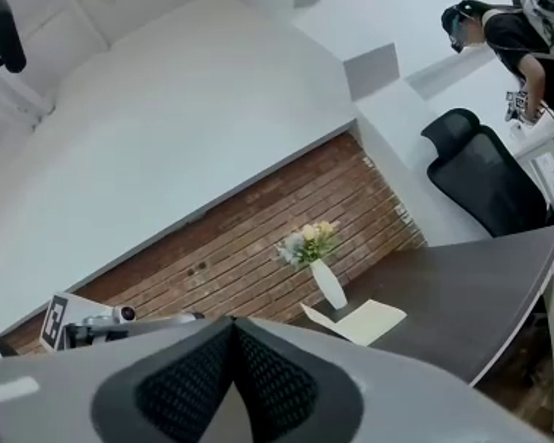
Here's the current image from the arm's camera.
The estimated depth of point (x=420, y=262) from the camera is 76.3 centimetres.
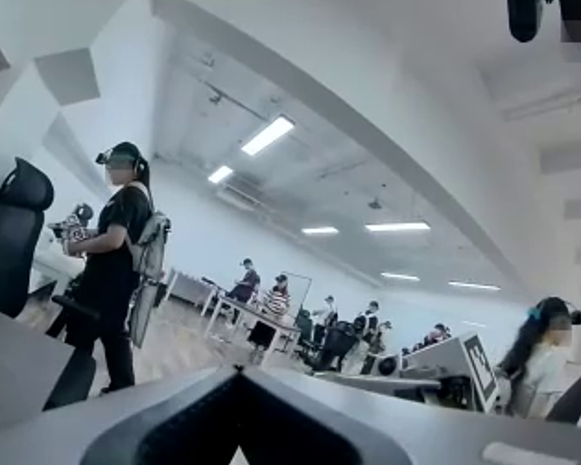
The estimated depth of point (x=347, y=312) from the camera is 474.6 centimetres.
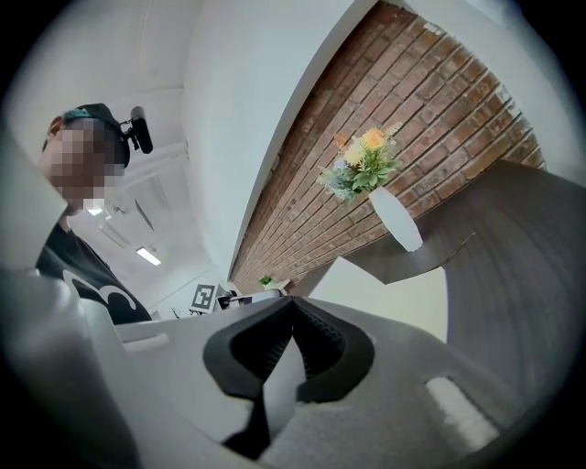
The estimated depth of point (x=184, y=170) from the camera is 186.1 centimetres.
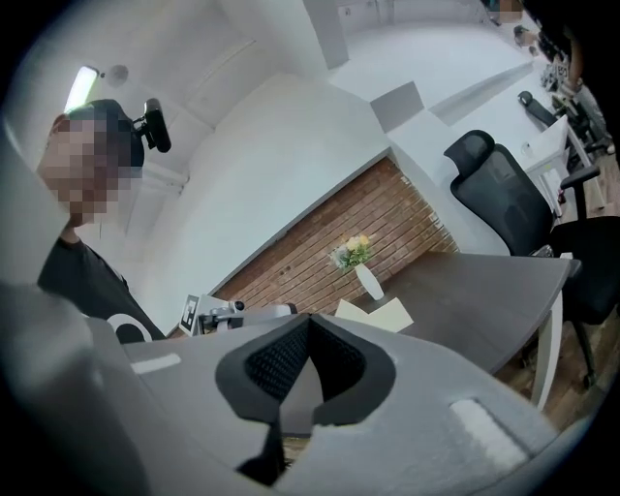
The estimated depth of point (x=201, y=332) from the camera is 15.2 centimetres.
